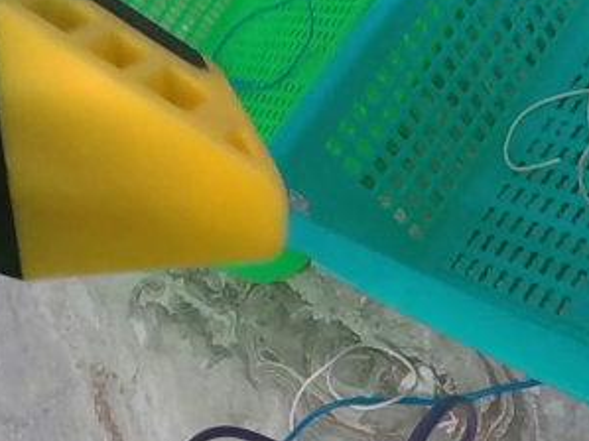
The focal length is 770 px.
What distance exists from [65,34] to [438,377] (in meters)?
0.27

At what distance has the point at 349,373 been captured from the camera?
0.39 m

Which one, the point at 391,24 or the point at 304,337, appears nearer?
the point at 391,24

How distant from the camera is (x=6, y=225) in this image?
0.522 ft

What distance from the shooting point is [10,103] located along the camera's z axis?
14.4 cm

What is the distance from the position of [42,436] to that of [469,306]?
1.100 feet

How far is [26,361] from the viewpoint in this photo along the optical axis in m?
0.53

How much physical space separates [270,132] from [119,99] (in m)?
0.38

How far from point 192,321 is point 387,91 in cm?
19.4

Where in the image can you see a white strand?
[300, 400]

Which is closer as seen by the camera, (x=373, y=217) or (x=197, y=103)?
(x=197, y=103)

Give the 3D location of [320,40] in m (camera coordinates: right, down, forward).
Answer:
(0.019, -0.124, 0.546)

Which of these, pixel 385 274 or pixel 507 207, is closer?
pixel 385 274

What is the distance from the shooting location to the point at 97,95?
13.6 centimetres

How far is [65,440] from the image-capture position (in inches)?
18.59

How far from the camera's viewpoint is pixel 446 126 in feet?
1.26

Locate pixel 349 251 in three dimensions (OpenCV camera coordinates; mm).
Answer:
(21, 12, 290)

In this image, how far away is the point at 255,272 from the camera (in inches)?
16.94
